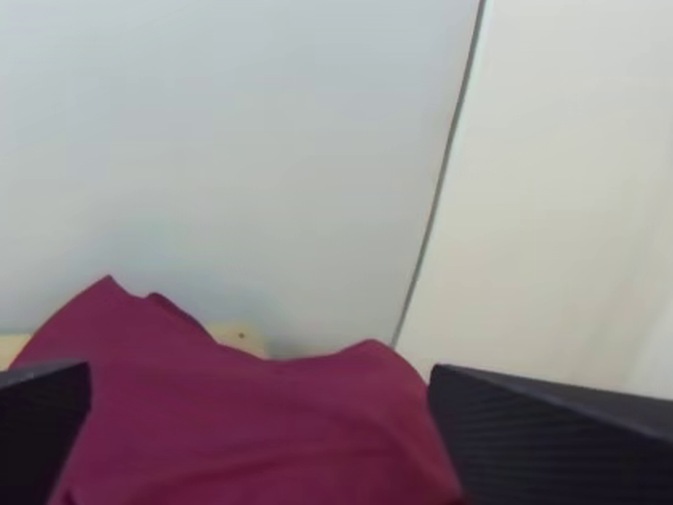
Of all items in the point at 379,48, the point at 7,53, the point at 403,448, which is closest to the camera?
the point at 403,448

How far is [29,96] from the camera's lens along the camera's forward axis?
48.3 cm

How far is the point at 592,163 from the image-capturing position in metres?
0.830

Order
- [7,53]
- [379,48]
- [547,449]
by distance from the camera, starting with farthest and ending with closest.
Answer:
[379,48], [7,53], [547,449]

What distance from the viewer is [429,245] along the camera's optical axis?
0.826m

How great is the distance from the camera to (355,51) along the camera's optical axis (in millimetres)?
621

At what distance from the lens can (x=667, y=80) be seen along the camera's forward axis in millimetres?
693

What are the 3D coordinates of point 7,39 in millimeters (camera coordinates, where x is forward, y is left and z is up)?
(442, 320, 213)

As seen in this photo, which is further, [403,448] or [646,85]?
[646,85]

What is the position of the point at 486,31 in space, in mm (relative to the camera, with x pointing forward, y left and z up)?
(658, -202, 284)

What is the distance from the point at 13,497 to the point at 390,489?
0.197m

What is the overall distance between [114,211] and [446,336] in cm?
61.4

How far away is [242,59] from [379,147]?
0.223 meters

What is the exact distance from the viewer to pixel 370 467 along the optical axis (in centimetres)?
24.0

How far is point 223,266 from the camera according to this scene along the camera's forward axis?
69.4 centimetres

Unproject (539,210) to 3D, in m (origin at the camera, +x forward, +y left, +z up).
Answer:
(0.868, -0.338, 0.068)

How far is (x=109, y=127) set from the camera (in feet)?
1.775

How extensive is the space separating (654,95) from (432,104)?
1.251ft

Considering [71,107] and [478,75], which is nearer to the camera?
[71,107]

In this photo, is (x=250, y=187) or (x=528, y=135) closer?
(x=250, y=187)

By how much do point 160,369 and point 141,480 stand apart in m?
0.069

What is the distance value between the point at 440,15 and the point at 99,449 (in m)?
0.615

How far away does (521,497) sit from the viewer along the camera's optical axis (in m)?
0.075
